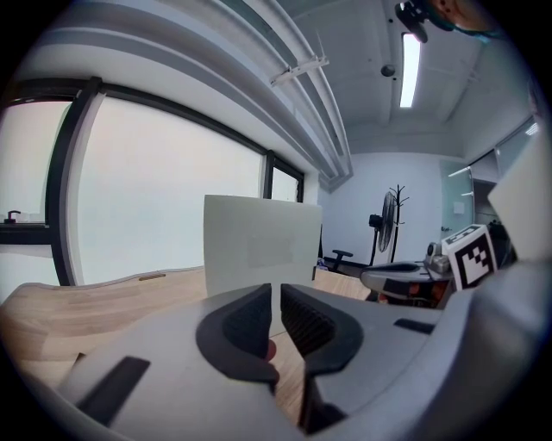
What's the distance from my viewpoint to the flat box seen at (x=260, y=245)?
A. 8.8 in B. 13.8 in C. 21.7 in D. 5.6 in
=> A. 8.8 in
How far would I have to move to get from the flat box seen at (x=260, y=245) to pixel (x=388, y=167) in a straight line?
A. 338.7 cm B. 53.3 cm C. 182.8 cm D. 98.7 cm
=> A. 338.7 cm
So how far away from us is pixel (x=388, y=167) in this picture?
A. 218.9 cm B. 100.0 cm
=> A. 218.9 cm
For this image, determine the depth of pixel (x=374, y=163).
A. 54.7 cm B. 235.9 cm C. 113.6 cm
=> B. 235.9 cm
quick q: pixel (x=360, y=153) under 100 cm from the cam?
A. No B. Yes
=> A. No
